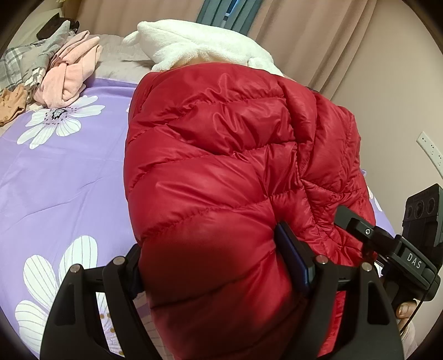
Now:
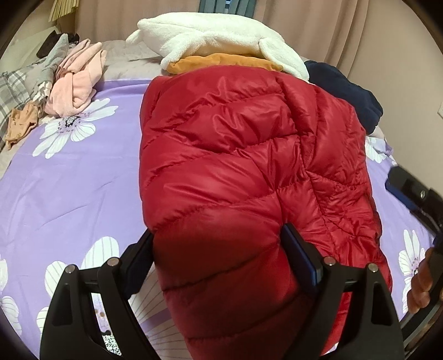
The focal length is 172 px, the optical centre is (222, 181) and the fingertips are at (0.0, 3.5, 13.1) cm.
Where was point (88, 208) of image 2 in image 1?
[71, 204]
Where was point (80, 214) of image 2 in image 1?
[64, 210]
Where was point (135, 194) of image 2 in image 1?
[119, 195]
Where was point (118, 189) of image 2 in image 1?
[101, 189]
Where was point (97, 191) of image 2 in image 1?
[81, 190]
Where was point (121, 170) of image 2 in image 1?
[105, 172]
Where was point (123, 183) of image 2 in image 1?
[106, 184]
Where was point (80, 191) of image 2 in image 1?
[63, 187]
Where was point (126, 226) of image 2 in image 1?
[108, 225]
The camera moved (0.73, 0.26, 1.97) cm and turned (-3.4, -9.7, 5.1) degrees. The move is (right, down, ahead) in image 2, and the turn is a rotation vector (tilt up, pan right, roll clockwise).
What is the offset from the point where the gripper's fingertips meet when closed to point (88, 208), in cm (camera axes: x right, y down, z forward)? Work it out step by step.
Same point in image 1: (71, 204)
Lens distortion: too large to triangulate
Depth by eye ≈ 16.9 cm
Right of the camera ≈ -17.1 cm
Down from the camera ≈ 3.4 cm
Offset = (right, down, depth) - fingertips = (-17.1, 3.4, 16.9) - (0.0, 3.5, 13.1) = (-17.1, -0.1, 3.8) cm
Would the fingertips close on that exact spot? no
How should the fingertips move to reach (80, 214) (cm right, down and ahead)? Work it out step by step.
Same point in image 1: (64, 210)
Lens distortion: too large to triangulate
Depth by eye ≈ 16.0 cm
Right of the camera ≈ -17.9 cm
Down from the camera ≈ 4.2 cm
Offset = (right, down, depth) - fingertips = (-17.9, 4.2, 16.0) - (0.0, 3.5, 13.1) = (-17.9, 0.7, 2.9) cm
Would the fingertips close on that exact spot? no
